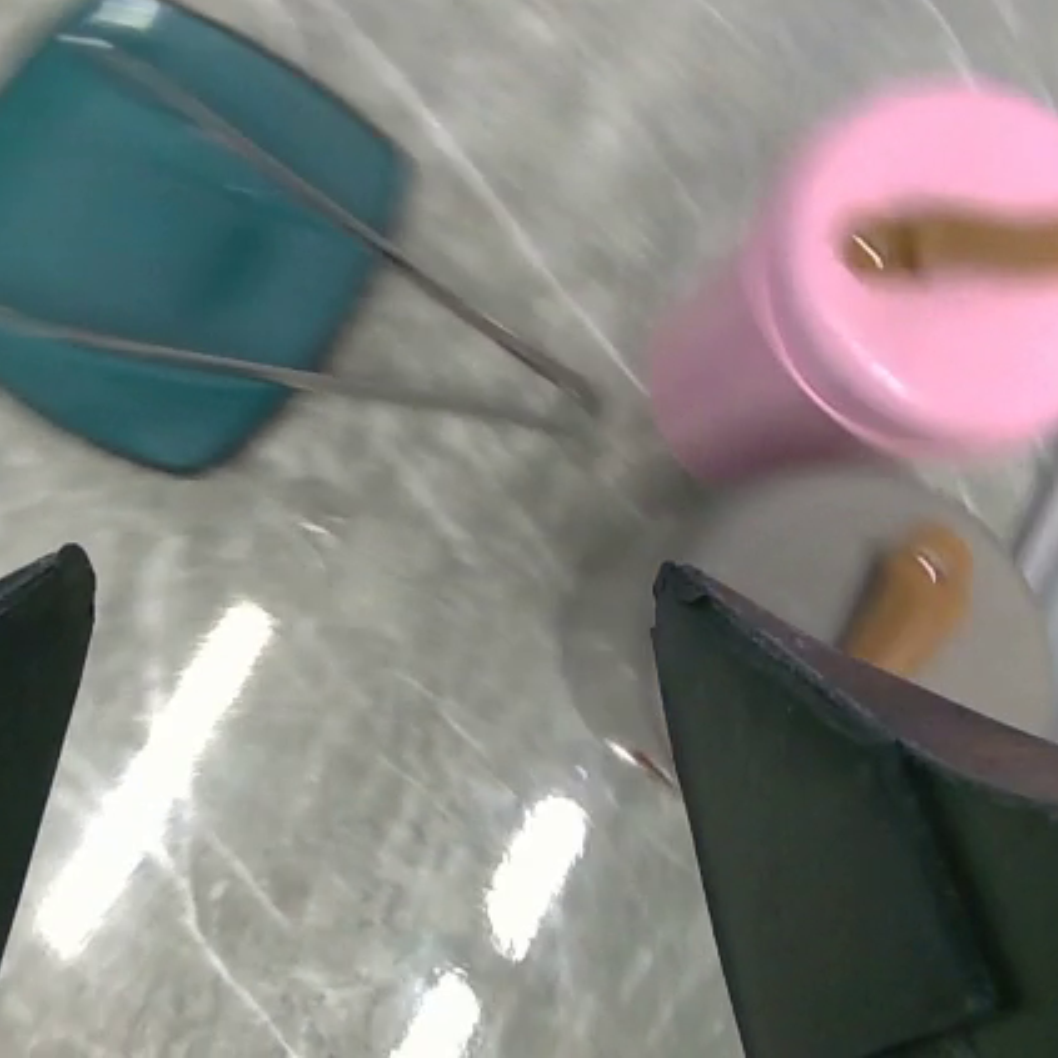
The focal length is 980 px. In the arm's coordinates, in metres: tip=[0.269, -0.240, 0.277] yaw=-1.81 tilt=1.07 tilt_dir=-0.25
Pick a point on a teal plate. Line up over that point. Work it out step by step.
Teal plate: pixel (88, 208)
Where the gripper would land: (387, 625)
Offset right in the picture ≈ -0.132 m
Offset up in the picture ≈ 0.175 m
Picture right, in the arm's axes = (cos(yaw), sin(yaw)) = (cos(-1.81), sin(-1.81)) = (-0.237, -0.972)
Picture up, in the arm's axes = (-sin(yaw), cos(yaw)) = (0.972, -0.237)
Move = offset right · picture right + offset up · picture up = -0.132 · (-0.237, -0.972) + 0.175 · (0.972, -0.237) = (0.201, 0.087) m
Goal = tip + move = (0.269, -0.240) + (0.201, 0.087) = (0.470, -0.153) m
Length of the move = √(0.201² + 0.087²) = 0.219 m
Lined up before the move (within 0.02 m)? 0.219 ≥ 0.02, so no
